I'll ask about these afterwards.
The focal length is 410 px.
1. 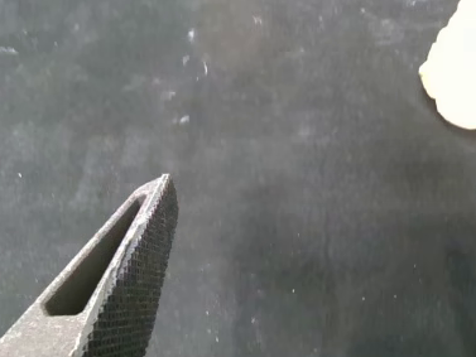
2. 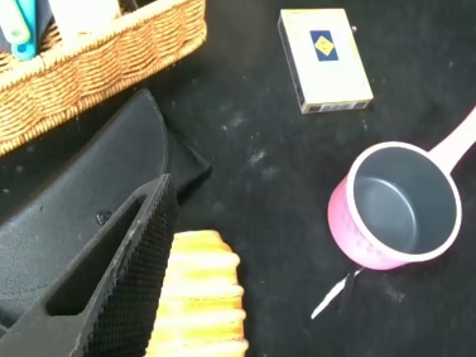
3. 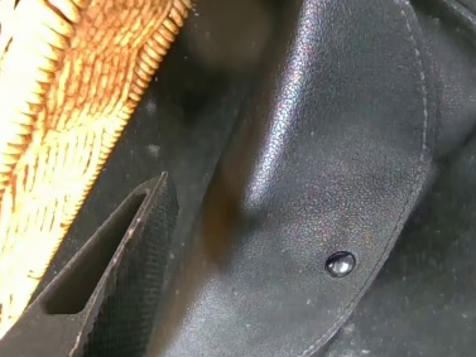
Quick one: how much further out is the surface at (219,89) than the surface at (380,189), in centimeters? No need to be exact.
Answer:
4 centimetres.
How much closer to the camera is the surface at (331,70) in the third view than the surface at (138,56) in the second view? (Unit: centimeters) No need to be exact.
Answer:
22 centimetres.
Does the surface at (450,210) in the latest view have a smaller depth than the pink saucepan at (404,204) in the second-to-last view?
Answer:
Yes.
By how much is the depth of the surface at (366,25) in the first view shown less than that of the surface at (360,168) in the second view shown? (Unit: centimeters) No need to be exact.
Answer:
6 centimetres.
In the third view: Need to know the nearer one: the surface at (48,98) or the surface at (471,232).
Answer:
The surface at (48,98).
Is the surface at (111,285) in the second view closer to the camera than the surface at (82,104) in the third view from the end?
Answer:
Yes.
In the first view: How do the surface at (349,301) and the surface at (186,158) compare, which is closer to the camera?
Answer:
The surface at (349,301).
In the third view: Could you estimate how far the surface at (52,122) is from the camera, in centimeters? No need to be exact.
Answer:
11 centimetres.
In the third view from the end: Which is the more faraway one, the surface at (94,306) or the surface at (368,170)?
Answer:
The surface at (368,170).
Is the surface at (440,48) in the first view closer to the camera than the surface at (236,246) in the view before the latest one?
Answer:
Yes.
